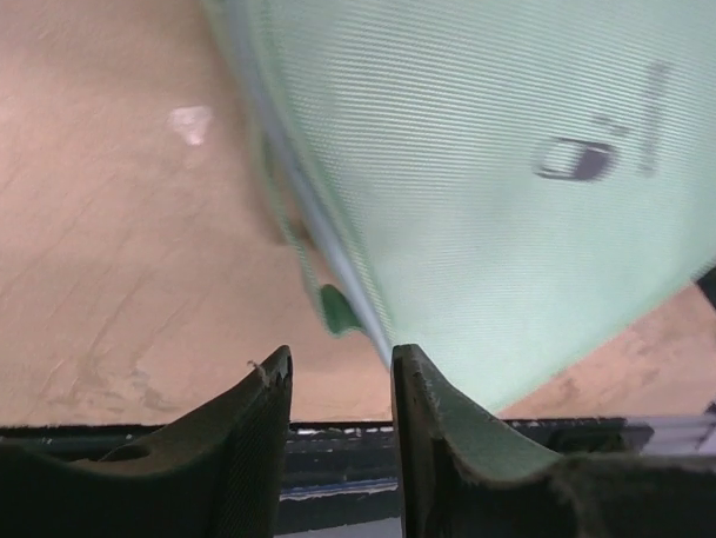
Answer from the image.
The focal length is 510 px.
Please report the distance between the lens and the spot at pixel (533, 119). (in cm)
About 18.1 cm from the camera.
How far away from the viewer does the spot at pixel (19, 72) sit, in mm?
Maybe 185 mm.
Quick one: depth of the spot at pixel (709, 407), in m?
The spot at pixel (709, 407) sits about 0.717 m away.
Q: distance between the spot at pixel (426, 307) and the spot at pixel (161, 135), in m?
That's roughly 0.132 m.
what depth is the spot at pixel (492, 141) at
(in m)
That's 0.180 m.
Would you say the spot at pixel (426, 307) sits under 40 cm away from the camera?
yes
